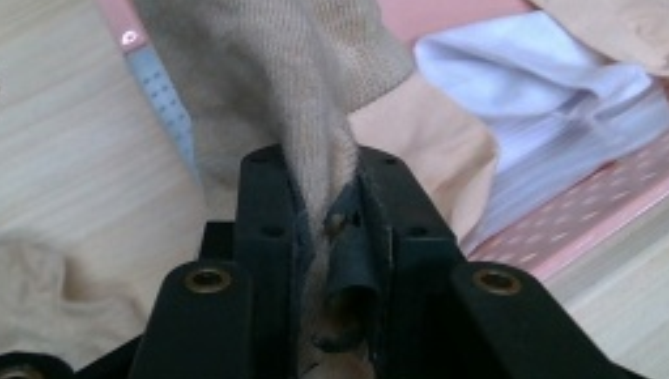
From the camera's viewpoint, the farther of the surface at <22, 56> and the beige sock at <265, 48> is the surface at <22, 56>.
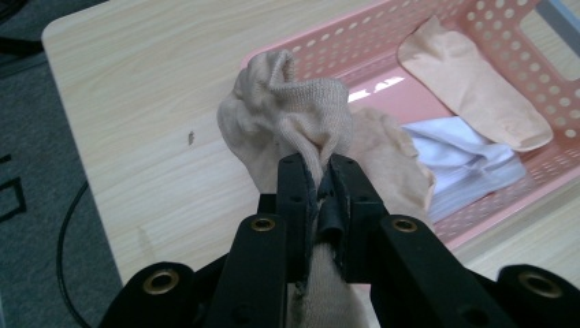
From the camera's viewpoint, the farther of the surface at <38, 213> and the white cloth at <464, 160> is the surface at <38, 213>.
